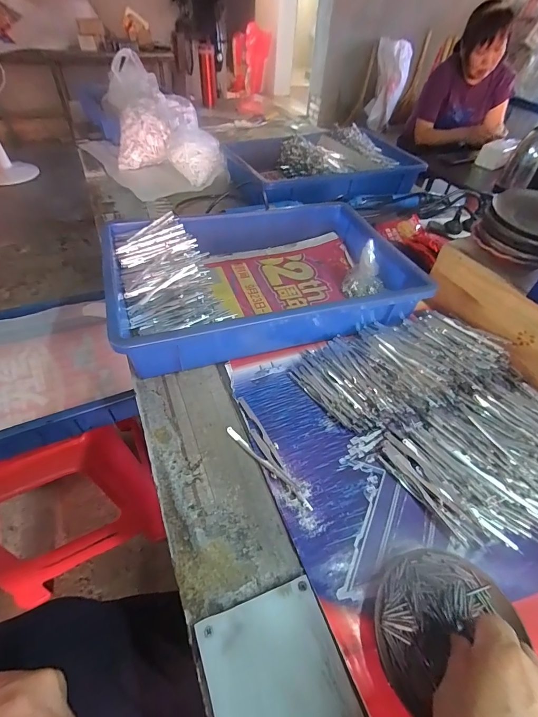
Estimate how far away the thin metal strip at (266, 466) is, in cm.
35.3
